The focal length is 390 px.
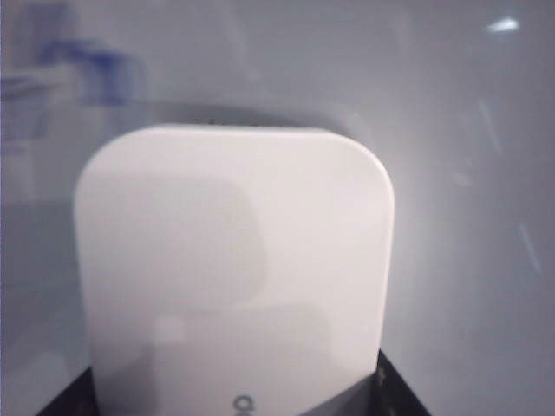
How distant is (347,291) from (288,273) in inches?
0.57

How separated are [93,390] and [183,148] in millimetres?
53

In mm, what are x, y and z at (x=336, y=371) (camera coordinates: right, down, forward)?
(13, 38, 91)

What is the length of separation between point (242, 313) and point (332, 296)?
0.067ft

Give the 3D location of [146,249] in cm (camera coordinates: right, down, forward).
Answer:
(-2.8, 0.9, 8.3)

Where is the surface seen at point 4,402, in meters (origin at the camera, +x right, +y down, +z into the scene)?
(-0.102, 0.072, 0.144)

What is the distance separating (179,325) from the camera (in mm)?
86

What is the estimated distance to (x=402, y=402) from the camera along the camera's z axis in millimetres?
82

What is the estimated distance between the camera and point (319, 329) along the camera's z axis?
8.9 cm

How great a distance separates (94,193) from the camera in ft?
0.262

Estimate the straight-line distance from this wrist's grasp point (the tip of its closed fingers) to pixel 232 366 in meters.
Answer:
0.008

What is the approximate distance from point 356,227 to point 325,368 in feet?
0.110

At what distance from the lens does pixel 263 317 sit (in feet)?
0.285

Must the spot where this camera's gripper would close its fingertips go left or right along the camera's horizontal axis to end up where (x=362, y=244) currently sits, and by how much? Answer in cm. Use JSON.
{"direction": "right", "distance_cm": 2.7}

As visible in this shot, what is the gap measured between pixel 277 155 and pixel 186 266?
3.0cm

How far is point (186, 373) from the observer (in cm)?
8.7

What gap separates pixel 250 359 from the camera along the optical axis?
8.8 centimetres

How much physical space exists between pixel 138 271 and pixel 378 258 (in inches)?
2.07

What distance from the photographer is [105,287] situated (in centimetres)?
8.4

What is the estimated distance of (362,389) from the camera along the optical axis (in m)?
0.090

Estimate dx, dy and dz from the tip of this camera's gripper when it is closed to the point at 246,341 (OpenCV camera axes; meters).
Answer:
(0.001, -0.007, -0.008)
